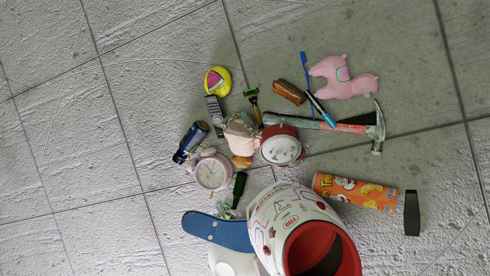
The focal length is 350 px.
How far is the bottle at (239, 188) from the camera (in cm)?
107.8
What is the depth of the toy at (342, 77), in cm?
88.1
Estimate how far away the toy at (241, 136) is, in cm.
101.3
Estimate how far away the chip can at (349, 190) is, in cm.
92.4
